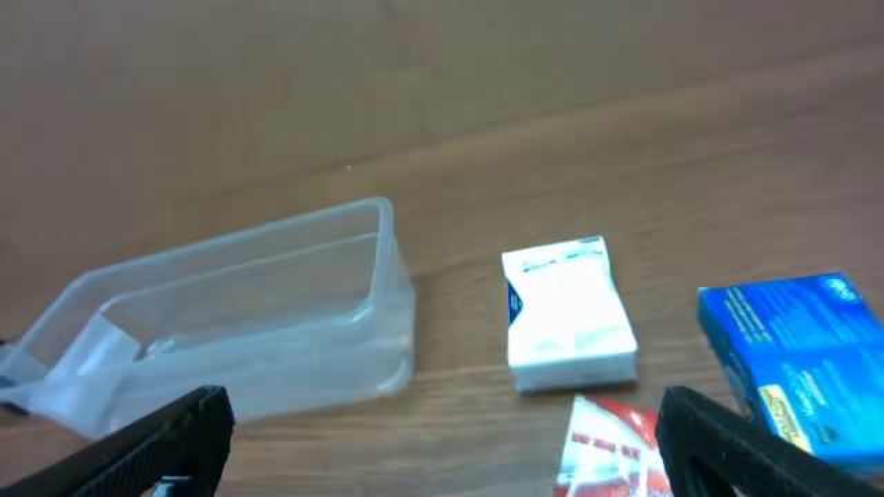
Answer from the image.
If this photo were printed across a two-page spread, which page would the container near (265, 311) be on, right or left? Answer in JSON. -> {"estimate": "left"}
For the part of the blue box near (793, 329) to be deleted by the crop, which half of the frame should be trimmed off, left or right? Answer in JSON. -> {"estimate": "right"}
